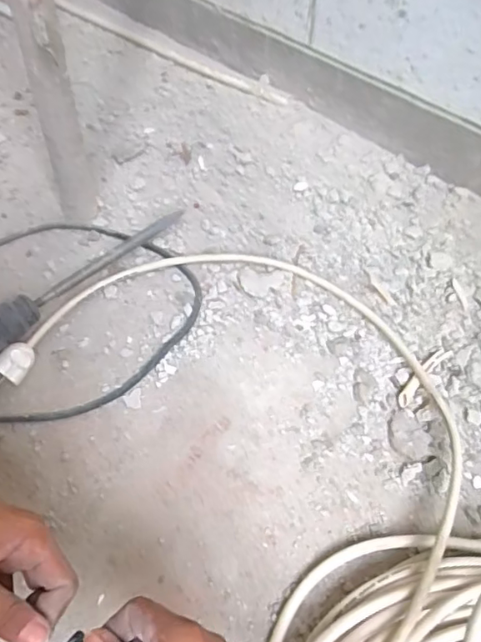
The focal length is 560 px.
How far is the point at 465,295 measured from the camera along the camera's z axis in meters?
0.658

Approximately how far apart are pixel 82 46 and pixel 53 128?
474 millimetres

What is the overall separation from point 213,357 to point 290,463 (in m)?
0.148

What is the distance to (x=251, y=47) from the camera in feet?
2.978

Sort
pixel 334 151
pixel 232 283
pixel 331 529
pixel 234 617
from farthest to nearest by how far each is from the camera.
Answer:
pixel 334 151 → pixel 232 283 → pixel 331 529 → pixel 234 617

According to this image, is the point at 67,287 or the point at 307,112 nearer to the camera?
the point at 67,287

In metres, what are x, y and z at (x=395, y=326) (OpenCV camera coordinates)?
(0.172, 0.009, 0.635)

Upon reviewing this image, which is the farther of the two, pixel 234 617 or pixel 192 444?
pixel 192 444

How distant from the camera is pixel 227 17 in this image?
91.4cm

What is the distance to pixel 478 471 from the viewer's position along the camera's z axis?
533mm

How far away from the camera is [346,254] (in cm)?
70.3

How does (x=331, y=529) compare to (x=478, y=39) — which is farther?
(x=478, y=39)

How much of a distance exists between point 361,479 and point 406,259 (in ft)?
0.944

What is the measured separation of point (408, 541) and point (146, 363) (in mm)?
317

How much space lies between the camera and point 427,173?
79.2 centimetres

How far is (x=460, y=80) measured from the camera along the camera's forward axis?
2.328ft

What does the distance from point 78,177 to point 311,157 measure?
13.15 inches

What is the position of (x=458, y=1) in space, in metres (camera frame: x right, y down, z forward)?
(0.236, -0.346, 0.663)

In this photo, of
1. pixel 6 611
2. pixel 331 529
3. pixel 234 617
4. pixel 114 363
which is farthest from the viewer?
pixel 114 363

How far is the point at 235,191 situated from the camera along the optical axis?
789mm

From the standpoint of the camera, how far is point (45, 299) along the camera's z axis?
61.7 centimetres

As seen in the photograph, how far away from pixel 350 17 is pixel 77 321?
1.705 ft

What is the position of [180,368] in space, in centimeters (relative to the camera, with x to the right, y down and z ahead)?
(-6.6, 5.3, 60.6)
